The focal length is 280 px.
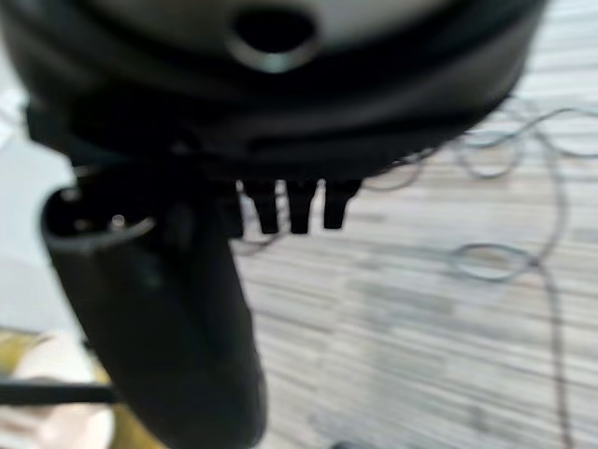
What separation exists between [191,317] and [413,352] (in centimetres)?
55.1

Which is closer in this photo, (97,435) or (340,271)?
(97,435)

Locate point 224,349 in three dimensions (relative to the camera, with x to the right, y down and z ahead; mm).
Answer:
(-25, 38, 93)

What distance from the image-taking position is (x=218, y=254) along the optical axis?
0.272 ft

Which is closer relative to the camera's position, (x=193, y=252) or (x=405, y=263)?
(x=193, y=252)

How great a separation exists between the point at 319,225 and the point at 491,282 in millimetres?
389

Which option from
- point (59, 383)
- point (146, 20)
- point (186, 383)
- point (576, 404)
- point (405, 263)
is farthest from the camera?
point (405, 263)

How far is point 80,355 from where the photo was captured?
0.43 m

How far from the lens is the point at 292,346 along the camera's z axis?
2.076 feet

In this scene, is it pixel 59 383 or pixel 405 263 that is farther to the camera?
pixel 405 263

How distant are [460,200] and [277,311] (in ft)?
1.60

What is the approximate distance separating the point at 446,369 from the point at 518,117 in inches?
22.71

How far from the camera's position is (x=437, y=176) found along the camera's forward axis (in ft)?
2.19

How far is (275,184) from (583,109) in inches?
32.51

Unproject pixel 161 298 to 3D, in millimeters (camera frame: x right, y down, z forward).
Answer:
(-37, 18, 76)

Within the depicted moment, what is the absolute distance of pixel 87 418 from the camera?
40.0cm

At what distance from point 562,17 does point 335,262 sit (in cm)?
85.8

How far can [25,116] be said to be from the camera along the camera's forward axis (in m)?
0.07

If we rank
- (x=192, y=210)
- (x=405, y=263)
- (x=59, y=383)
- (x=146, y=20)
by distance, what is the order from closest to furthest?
(x=146, y=20) → (x=192, y=210) → (x=59, y=383) → (x=405, y=263)

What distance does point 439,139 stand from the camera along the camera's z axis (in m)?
0.06

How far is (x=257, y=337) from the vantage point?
68.0 centimetres

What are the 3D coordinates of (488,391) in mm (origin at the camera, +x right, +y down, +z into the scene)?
(310, 262, 466)

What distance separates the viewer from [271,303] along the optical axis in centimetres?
70.4
